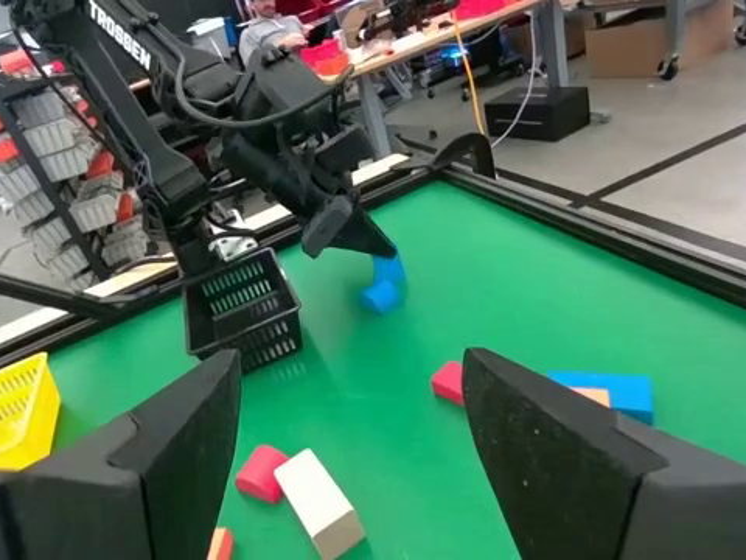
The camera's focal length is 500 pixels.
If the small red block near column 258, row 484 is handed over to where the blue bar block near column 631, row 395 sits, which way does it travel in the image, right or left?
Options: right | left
right
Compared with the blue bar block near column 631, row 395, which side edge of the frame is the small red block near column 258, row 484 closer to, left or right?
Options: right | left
left
